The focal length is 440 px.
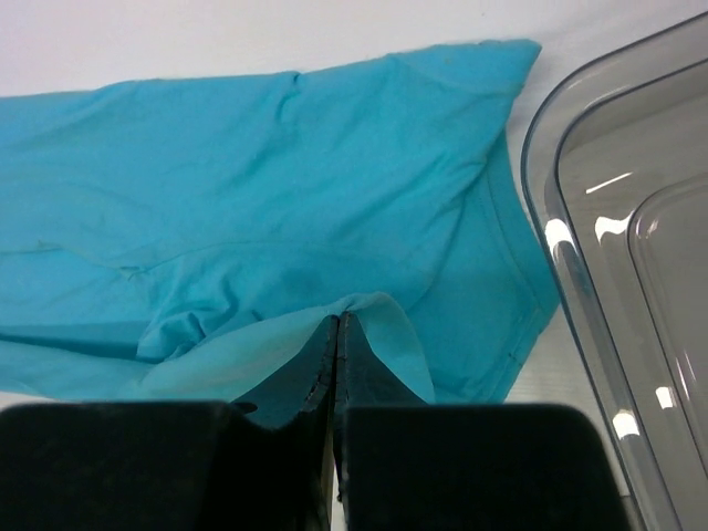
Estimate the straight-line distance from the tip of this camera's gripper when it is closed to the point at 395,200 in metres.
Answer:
0.137

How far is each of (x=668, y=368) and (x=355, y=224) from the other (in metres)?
0.200

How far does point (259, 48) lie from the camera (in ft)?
0.922

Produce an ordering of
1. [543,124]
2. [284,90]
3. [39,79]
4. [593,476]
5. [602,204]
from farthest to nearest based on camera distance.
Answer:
[39,79], [284,90], [602,204], [543,124], [593,476]

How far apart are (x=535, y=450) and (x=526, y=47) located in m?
0.259

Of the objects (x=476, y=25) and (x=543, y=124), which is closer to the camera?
(x=543, y=124)

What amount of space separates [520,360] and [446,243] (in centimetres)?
8.3

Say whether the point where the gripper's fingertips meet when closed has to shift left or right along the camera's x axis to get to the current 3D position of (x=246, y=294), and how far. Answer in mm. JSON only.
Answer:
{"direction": "left", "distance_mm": 68}

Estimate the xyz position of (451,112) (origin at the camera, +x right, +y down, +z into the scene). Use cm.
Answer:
(5.5, -9.0, 25.1)

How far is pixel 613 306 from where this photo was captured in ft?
0.825

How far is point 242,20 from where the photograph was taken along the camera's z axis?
28.2 cm

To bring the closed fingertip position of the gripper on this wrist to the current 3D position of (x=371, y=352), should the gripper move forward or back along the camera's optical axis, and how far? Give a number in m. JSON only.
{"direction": "back", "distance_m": 0.040}

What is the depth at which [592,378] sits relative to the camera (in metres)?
0.257

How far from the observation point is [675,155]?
0.238 meters

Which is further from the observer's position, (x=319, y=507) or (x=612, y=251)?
(x=612, y=251)

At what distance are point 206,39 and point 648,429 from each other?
368 mm

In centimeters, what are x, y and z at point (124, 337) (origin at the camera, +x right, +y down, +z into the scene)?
(-16.7, 5.0, 31.3)

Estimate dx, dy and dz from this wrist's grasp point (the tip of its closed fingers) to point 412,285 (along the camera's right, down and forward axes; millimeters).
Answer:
(40, -9, 121)

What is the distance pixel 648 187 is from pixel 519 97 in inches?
3.47

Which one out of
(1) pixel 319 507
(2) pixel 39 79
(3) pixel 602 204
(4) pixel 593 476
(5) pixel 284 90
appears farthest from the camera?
(2) pixel 39 79

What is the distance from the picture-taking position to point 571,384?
0.260m

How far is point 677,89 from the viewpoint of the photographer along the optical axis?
216 mm

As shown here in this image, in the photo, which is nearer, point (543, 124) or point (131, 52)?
point (543, 124)

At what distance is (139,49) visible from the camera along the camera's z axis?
29.8 centimetres

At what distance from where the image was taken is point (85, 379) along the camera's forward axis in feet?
1.039

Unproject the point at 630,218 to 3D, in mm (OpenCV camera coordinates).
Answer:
(155, -28, 245)

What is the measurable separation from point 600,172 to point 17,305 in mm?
415
